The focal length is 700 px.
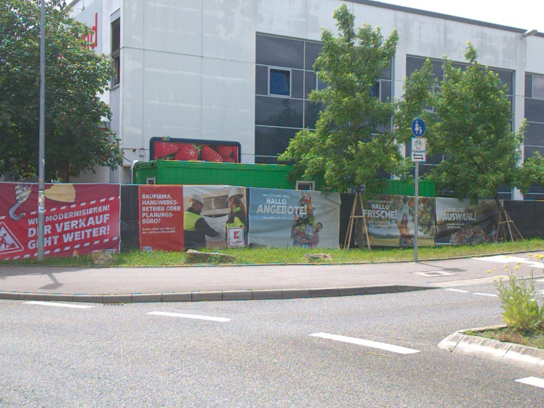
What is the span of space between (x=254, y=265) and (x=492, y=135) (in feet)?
44.1

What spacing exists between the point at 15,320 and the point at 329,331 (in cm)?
456

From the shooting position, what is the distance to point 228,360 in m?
7.15

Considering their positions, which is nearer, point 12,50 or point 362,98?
point 12,50

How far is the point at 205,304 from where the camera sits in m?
11.3

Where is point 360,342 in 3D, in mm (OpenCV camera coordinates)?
(1002, 1506, 7968)

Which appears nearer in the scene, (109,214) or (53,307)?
(53,307)

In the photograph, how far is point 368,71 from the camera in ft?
74.0

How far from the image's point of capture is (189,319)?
31.9 ft

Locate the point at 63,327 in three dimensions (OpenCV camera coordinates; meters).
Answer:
(-2.79, 1.58, 9.22)

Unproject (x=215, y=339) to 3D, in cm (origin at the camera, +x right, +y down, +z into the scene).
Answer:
(-67, 155, 833)

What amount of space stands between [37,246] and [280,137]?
44.2 ft

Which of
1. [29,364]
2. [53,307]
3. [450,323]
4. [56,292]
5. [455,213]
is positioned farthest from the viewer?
[455,213]

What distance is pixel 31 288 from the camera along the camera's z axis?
12.6 meters

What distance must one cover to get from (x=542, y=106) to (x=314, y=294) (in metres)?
29.7

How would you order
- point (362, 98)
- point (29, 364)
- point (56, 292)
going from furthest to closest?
point (362, 98) → point (56, 292) → point (29, 364)

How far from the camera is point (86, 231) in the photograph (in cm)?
1844

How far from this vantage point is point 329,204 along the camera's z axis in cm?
2288

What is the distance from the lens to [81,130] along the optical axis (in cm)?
1859

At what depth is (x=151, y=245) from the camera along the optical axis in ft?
63.5

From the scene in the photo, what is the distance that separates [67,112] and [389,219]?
1162 cm

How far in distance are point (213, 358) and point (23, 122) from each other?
454 inches

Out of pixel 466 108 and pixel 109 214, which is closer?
pixel 109 214
